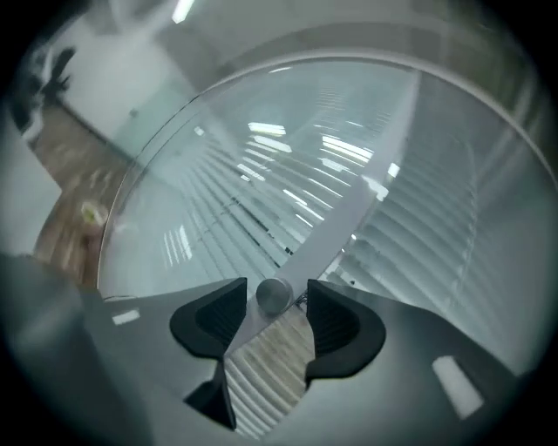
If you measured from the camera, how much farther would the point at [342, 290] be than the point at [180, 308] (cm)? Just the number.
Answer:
2.5
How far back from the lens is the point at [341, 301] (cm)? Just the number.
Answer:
5.8
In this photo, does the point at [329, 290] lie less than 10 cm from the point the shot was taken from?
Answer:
Yep
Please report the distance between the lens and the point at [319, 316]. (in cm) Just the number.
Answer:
7.2
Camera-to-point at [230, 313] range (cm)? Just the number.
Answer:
7.0
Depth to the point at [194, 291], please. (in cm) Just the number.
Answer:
6.4
